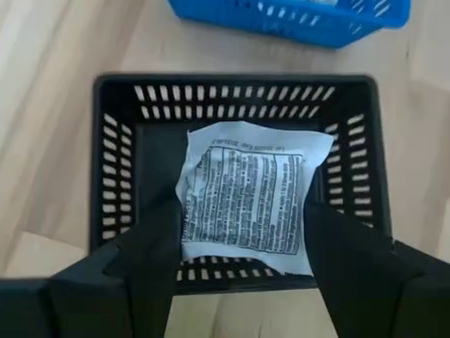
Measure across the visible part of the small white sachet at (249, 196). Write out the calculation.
True size ≈ 4.2 cm
Endpoints: (242, 257), (259, 125)
Apparent size = sqrt((259 - 242)^2 + (257 - 125)^2) = 133 px
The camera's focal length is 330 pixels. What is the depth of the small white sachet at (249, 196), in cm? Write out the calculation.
Distance = focal length * true size / apparent size = 330 * 4.2 / 133 = 10.4 cm
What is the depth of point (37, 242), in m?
0.205
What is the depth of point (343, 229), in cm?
8.1
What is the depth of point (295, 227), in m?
0.103
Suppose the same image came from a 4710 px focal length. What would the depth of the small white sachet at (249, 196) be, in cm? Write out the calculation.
Distance = focal length * true size / apparent size = 4710 * 4.2 / 133 = 148.7 cm
